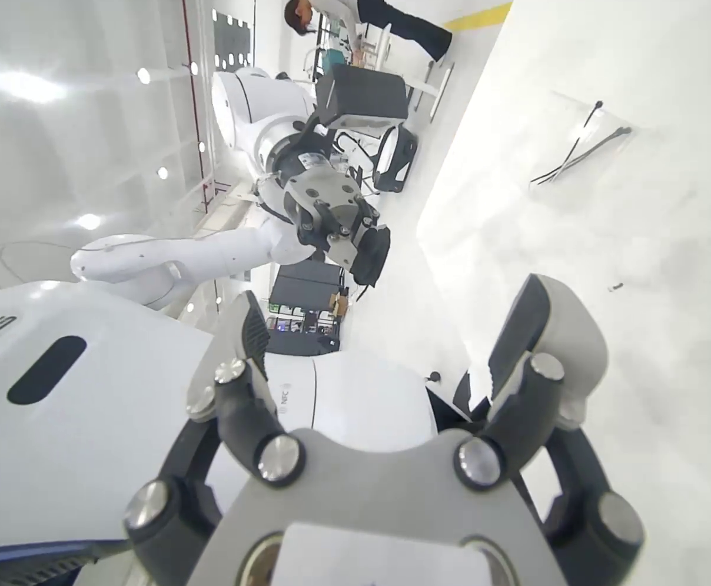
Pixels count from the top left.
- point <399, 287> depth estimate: 108.8 in.
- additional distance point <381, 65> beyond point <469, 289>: 69.0 in.
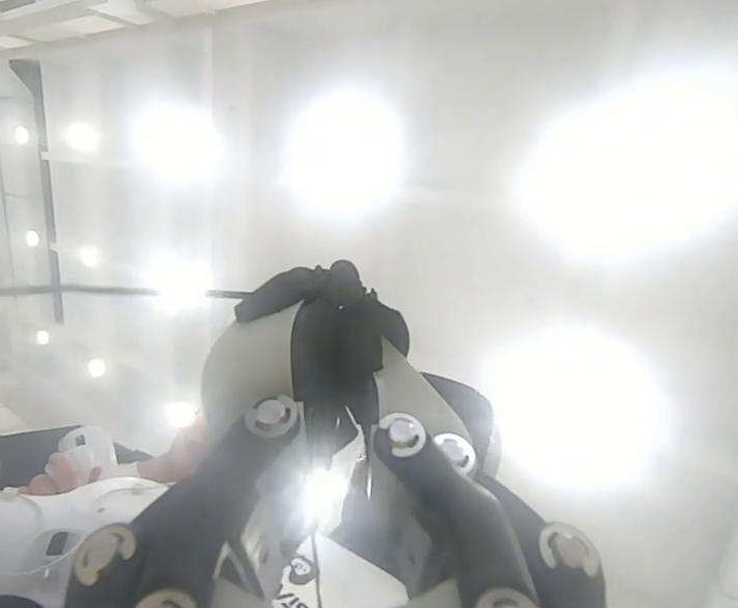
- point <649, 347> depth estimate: 211.2 in.
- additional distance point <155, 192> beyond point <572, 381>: 123.5 in.
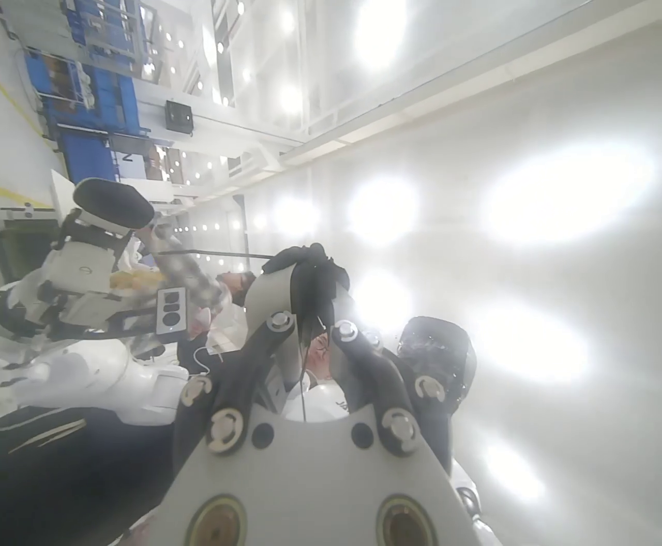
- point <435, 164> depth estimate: 221.3 in.
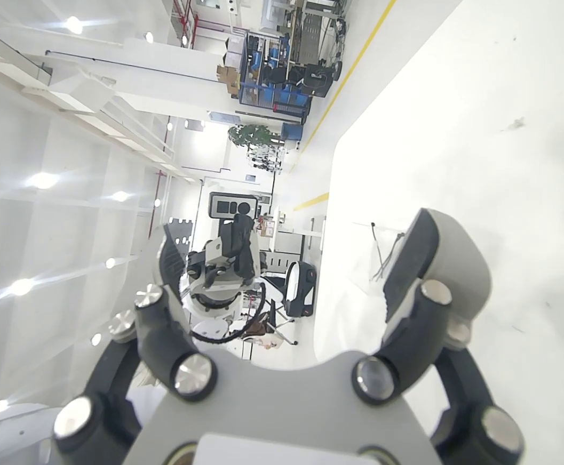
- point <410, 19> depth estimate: 60.2 in.
